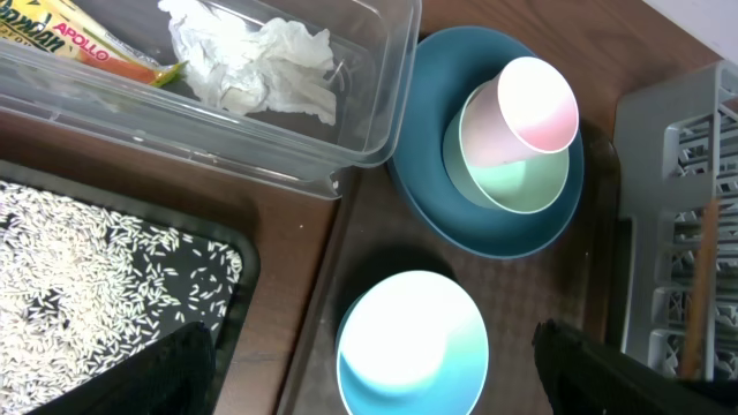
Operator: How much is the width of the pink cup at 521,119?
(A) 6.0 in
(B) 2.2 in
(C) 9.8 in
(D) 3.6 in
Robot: (D) 3.6 in
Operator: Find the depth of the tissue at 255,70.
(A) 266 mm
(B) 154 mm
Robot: (A) 266 mm
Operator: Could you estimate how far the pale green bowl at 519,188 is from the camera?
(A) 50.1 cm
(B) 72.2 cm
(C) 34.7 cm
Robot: (C) 34.7 cm
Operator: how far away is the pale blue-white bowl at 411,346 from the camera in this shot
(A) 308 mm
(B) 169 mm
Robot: (A) 308 mm
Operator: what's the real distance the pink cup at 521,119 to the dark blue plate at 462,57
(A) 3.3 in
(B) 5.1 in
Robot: (A) 3.3 in
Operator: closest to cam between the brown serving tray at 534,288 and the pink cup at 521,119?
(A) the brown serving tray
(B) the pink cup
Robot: (B) the pink cup
